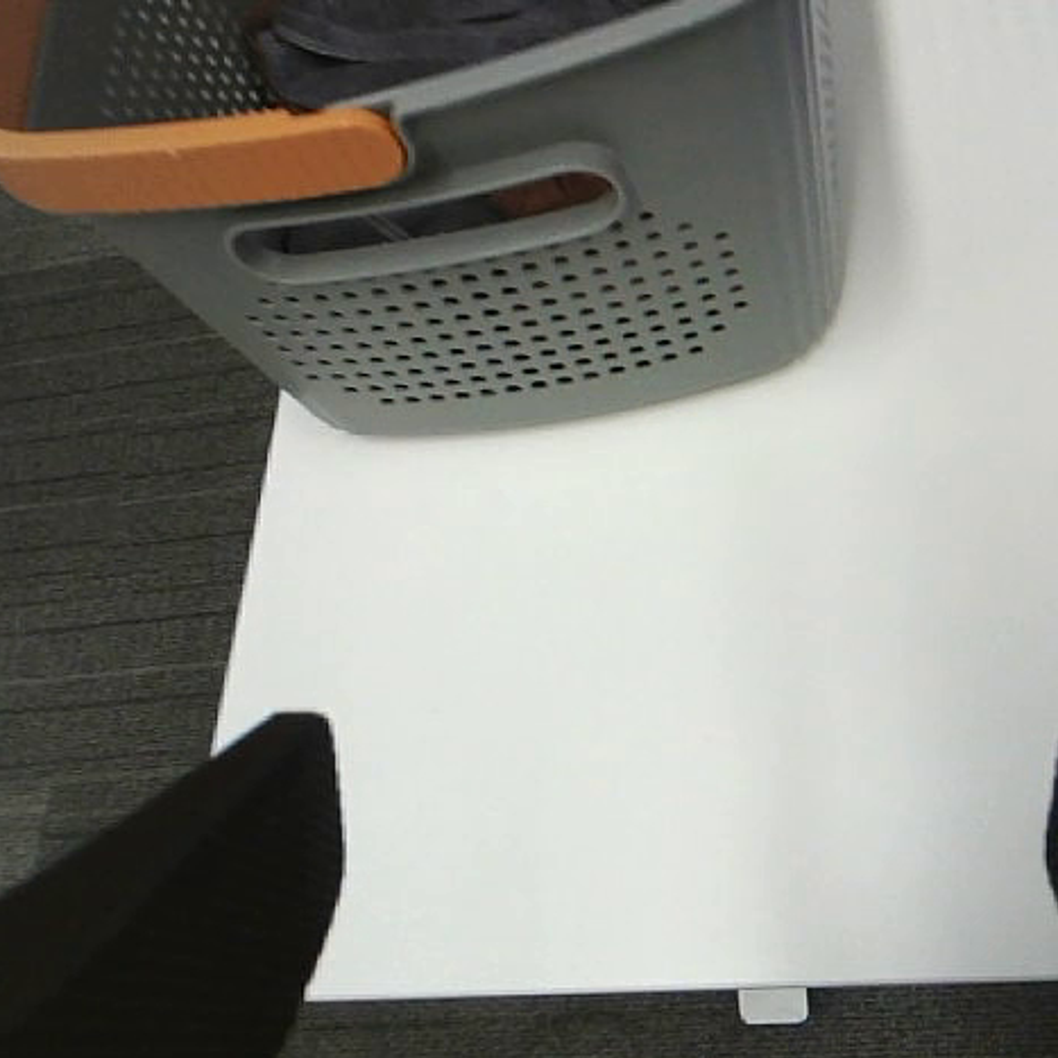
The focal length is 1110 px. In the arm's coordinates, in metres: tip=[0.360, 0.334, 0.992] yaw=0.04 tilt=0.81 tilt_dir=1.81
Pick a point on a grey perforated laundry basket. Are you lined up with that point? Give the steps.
Grey perforated laundry basket: at (540, 272)
Going straight down, the gripper lands at: (846, 929)
Offset right in the picture ≈ -0.081 m
Offset up in the picture ≈ 0.192 m
Picture right, in the arm's axes = (cos(yaw), sin(yaw)) = (cos(0.04), sin(0.04)) = (0.999, 0.040)
Picture up, in the arm's axes = (-sin(yaw), cos(yaw)) = (-0.040, 0.999)
Move = offset right × picture right + offset up × picture up = -0.081 × (0.999, 0.040) + 0.192 × (-0.040, 0.999) = (-0.089, 0.189) m
Goal = tip + move = (0.360, 0.334) + (-0.089, 0.189) = (0.271, 0.523) m
Length of the move = √((-0.089)² + 0.189²) = 0.209 m
Lined up (within 0.02 m)? 0.209 ≥ 0.02, so no
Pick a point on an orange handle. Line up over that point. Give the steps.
Orange handle: at (177, 155)
Going straight down, the gripper lands at: (846, 929)
Offset right in the picture ≈ -0.152 m
Offset up in the picture ≈ 0.180 m
Picture right, in the arm's axes = (cos(yaw), sin(yaw)) = (cos(0.04), sin(0.04)) = (0.999, 0.040)
Picture up, in the arm's axes = (-sin(yaw), cos(yaw)) = (-0.040, 0.999)
Move = offset right × picture right + offset up × picture up = -0.152 × (0.999, 0.040) + 0.180 × (-0.040, 0.999) = (-0.159, 0.174) m
Goal = tip + move = (0.360, 0.334) + (-0.159, 0.174) = (0.201, 0.508) m
Length of the move = √((-0.159)² + 0.174²) = 0.236 m
Already lined up (within 0.02 m)? 0.236 ≥ 0.02, so no
